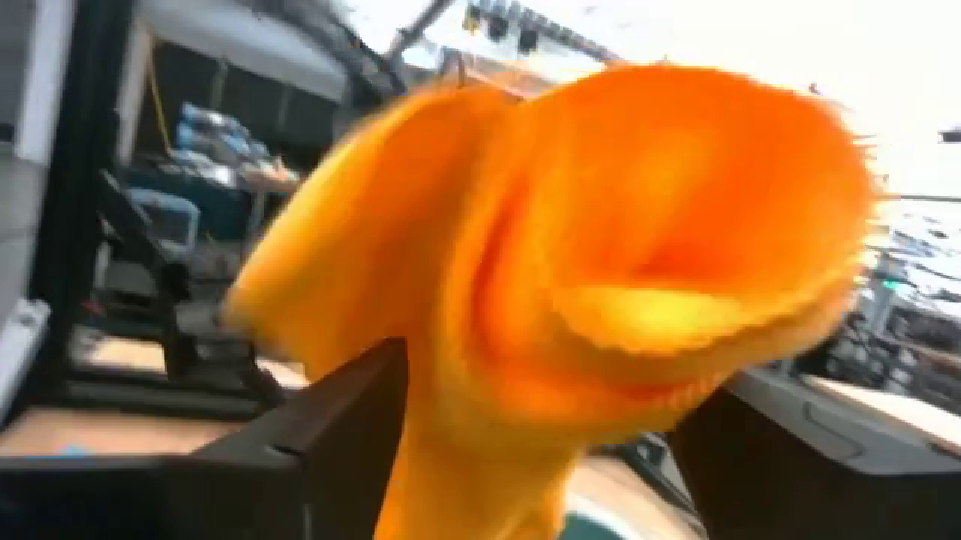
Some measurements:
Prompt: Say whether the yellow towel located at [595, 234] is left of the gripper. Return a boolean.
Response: False

